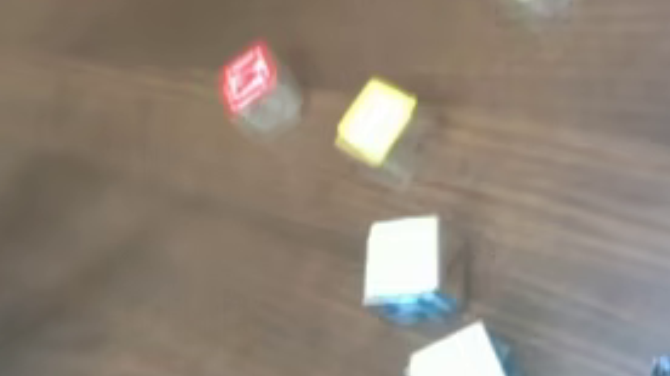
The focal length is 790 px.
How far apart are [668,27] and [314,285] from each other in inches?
7.54

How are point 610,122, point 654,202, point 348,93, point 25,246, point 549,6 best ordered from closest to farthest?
point 654,202 < point 610,122 < point 549,6 < point 348,93 < point 25,246

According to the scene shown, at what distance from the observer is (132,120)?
1.623 ft

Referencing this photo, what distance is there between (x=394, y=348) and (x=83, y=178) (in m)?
0.249

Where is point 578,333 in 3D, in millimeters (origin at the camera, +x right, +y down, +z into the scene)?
(89, 53, 310)

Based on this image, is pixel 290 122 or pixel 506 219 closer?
pixel 506 219

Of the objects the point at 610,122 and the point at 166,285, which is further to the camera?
the point at 166,285

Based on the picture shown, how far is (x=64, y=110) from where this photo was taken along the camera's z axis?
536 millimetres

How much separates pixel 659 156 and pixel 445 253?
0.307 feet

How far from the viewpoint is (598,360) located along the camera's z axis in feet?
0.994

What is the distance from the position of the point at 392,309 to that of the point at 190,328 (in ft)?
0.381

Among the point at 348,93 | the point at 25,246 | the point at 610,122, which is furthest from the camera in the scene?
the point at 25,246

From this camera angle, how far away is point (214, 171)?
0.439 metres

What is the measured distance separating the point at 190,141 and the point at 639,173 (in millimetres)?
245

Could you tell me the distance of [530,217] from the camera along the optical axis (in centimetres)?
33.8

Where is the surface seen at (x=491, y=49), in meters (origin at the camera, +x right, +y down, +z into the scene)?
(0.074, -0.067, 0.382)

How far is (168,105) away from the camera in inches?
19.00

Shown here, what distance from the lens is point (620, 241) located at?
31.7 cm

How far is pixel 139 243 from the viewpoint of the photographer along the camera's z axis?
0.443 meters

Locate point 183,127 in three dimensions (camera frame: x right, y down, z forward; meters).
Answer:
(-0.092, -0.037, 0.467)

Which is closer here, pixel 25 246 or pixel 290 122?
pixel 290 122

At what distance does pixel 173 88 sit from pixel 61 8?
0.181 m

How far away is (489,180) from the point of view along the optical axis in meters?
0.354
